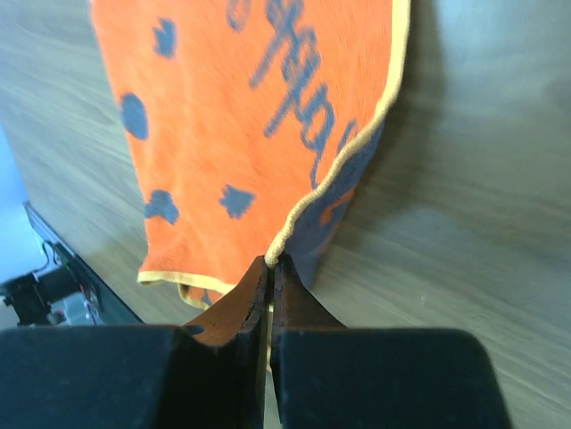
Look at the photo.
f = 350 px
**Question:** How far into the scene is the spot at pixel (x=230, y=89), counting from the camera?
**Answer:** About 21.3 cm from the camera.

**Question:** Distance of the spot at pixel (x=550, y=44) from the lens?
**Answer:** I'd estimate 11.1 cm.

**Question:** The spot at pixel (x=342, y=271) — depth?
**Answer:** Approximately 21.1 cm.

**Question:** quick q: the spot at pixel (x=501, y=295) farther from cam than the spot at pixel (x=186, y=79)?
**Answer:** No.

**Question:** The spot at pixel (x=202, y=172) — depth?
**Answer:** I'd estimate 26.1 cm.

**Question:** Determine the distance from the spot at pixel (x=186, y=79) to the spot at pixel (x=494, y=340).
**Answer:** ~23.6 cm

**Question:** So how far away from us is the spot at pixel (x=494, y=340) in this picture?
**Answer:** Roughly 16.2 cm from the viewpoint.

